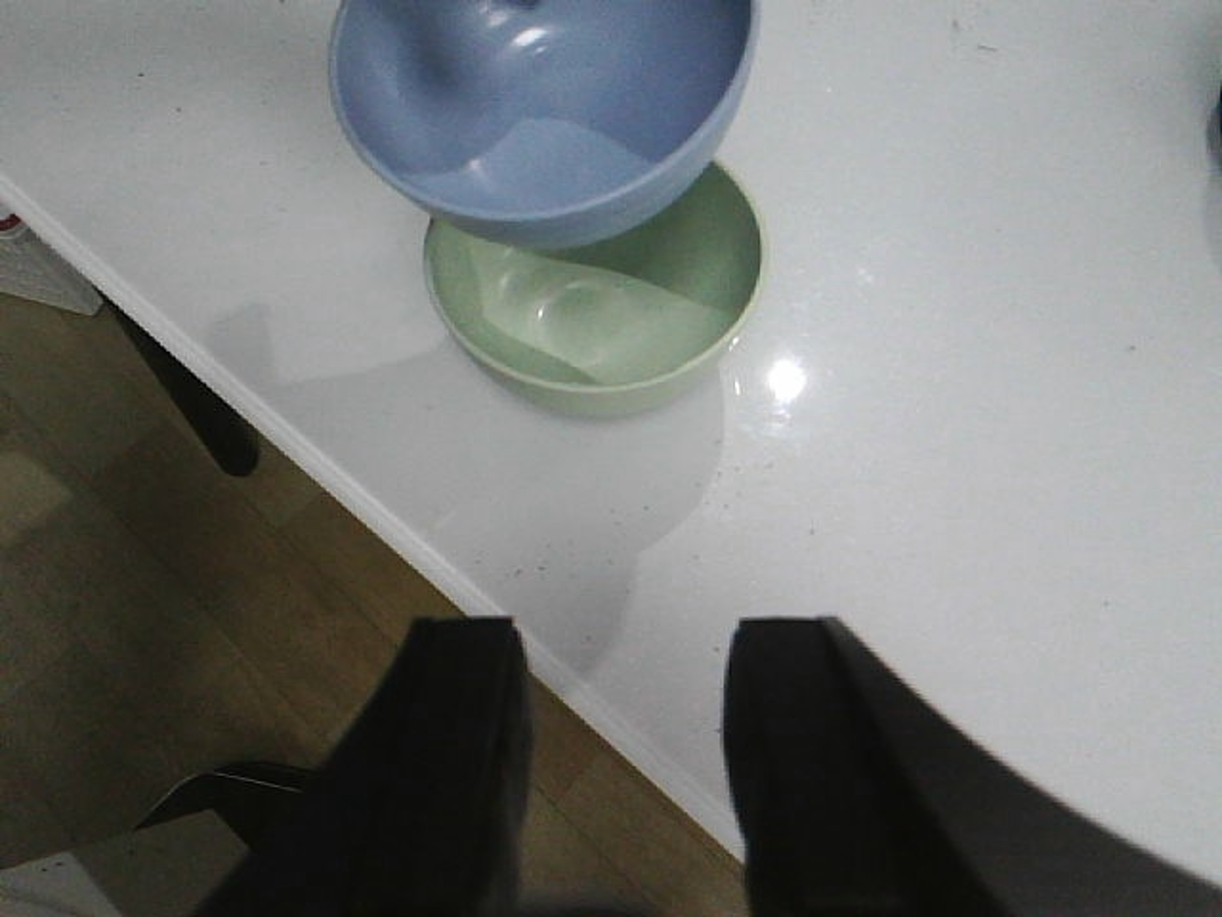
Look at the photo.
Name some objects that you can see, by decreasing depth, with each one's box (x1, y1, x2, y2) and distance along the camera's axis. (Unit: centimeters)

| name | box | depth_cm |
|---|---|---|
| green bowl | [424, 164, 762, 416] | 41.0 |
| blue bowl | [330, 0, 758, 248] | 36.3 |

